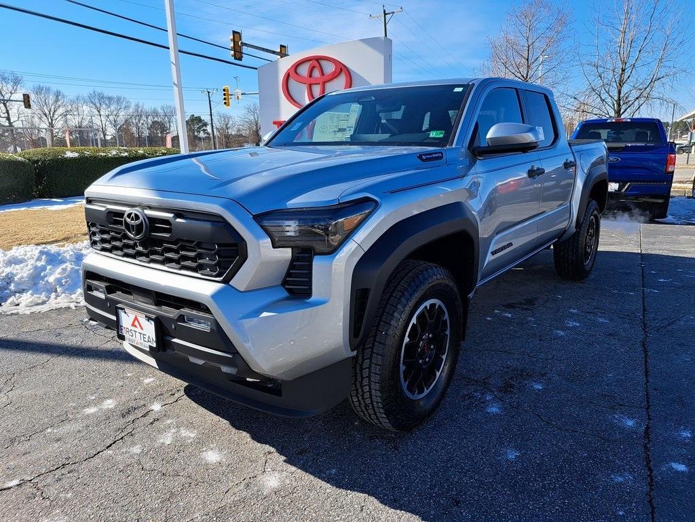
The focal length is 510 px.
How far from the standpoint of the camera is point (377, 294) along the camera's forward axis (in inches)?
85.6

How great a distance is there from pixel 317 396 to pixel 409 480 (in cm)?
62

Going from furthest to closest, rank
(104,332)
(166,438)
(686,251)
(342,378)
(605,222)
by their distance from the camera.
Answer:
(605,222), (686,251), (104,332), (166,438), (342,378)

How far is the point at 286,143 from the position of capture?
3.81 m

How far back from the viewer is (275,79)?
12711 millimetres

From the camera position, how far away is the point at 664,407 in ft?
9.57

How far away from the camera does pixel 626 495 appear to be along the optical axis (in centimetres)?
219

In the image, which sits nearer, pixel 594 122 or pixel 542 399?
pixel 542 399

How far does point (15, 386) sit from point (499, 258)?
11.0 feet

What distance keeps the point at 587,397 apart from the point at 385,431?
1.29 metres

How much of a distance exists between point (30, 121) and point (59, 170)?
7050 cm

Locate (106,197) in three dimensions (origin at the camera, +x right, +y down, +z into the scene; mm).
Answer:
(-1216, -321, 2555)

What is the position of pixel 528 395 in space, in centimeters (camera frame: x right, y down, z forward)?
(110, 82, 307)

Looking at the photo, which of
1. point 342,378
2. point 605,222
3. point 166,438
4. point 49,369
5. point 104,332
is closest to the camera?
point 342,378

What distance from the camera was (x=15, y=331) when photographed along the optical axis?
4.20 m

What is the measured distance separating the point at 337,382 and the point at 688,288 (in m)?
4.72

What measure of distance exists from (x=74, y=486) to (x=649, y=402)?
3101mm

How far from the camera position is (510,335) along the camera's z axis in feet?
13.3

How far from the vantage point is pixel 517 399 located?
302 cm

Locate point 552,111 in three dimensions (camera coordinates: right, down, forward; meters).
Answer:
(1.92, -1.40, 4.73)

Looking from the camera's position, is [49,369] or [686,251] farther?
[686,251]

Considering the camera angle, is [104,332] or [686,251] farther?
[686,251]

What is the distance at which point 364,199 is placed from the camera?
221cm
